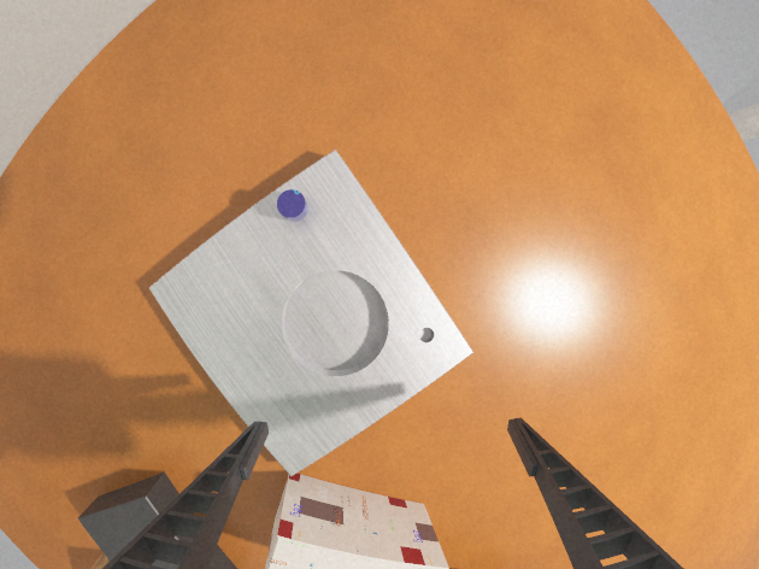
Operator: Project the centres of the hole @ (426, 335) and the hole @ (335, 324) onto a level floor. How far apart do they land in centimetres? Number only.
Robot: 4.0
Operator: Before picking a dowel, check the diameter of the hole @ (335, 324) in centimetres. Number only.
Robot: 4.6
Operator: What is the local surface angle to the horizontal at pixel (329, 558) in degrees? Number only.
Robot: 0
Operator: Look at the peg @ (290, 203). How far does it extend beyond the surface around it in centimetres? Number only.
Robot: 1.4
